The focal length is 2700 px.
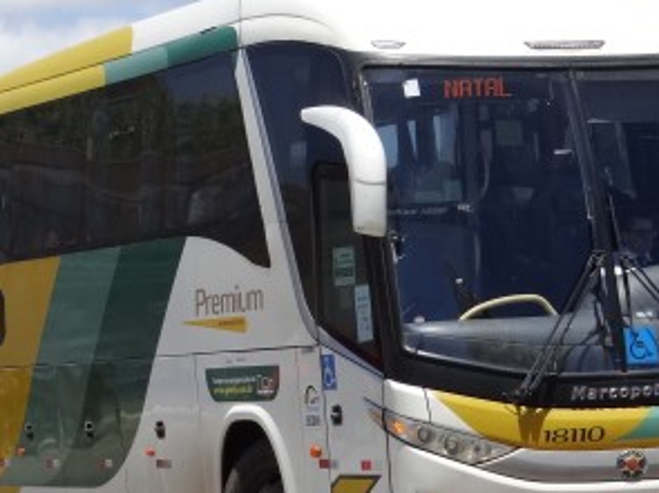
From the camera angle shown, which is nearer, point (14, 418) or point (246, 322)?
point (246, 322)

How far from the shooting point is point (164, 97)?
1743 cm

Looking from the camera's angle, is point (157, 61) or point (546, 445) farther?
point (157, 61)

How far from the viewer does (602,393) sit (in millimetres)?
14752

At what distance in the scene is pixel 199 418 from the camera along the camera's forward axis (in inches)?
668

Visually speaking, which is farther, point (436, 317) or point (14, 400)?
point (14, 400)

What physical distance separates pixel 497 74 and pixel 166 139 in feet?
9.63

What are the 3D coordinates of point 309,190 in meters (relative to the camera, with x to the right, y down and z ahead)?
(-0.11, -0.32, 15.46)

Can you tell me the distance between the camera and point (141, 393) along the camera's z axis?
1781cm

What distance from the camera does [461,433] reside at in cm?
1461

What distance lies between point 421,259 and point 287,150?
1.39 meters

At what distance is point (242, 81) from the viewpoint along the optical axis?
16270 millimetres

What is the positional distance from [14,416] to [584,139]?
6380mm

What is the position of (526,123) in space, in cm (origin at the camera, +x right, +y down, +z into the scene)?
(110, -68, 1511)

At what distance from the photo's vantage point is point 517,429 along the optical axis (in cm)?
1462

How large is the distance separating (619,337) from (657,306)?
0.30 m

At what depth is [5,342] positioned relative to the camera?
1998 centimetres

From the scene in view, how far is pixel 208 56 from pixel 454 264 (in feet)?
9.01

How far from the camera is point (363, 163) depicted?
558 inches

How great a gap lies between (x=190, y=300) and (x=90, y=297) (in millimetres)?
1642

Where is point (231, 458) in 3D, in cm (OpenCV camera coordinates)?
(-61, 132, 1685)
